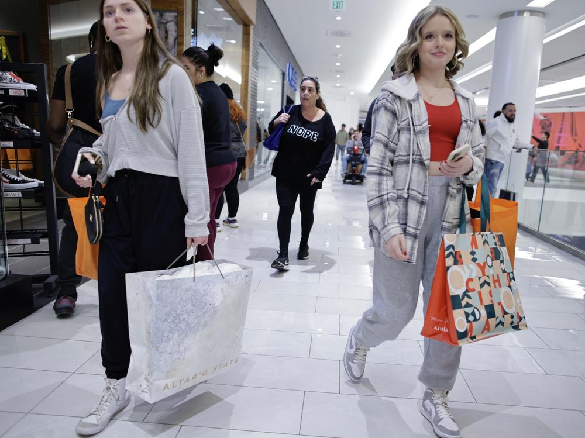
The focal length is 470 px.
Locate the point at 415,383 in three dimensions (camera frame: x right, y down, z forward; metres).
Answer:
(0.58, 0.77, 2.19)

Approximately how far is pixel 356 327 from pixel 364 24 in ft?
34.8

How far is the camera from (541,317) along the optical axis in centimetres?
318

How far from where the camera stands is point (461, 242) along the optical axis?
1.59 meters

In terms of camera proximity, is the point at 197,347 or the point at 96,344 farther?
the point at 96,344

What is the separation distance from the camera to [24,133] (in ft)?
9.89

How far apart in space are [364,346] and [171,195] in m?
1.08

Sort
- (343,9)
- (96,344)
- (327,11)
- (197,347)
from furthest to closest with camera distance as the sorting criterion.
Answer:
(327,11), (343,9), (96,344), (197,347)

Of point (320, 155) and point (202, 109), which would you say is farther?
point (320, 155)

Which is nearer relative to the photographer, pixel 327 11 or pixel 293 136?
pixel 293 136

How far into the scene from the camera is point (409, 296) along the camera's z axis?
182 centimetres

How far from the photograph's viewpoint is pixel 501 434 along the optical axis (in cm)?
184

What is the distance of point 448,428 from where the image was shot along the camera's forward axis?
70.4 inches

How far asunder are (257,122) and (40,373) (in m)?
5.55

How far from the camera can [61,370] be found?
86.0 inches

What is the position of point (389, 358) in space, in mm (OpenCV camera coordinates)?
(508, 731, 2447)

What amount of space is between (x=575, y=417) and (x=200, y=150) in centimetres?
191

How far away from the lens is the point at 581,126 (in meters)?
25.1

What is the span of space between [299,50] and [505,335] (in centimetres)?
1474

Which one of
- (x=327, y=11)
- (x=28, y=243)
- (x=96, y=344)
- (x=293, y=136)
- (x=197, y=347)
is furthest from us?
(x=327, y=11)

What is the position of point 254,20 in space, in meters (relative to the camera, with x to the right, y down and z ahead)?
(-0.74, -3.88, 9.10)

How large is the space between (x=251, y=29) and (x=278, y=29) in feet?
12.7

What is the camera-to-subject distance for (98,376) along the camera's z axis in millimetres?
2145
